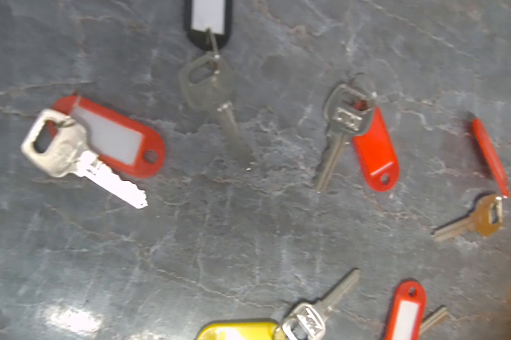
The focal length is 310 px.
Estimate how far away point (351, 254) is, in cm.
17.7
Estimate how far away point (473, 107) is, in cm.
18.7
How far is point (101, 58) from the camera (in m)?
0.135
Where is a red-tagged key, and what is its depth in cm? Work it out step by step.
Pixel: (128, 145)
Opposite edges: (98, 154), (118, 113)
Size in pixels = √((118 − 98)² + (154 − 113)²) = 46 px
Physical size ≈ 1.9 cm
Depth = focal length × physical size / size in pixels = 310 × 1.9 / 46 = 12.8 cm
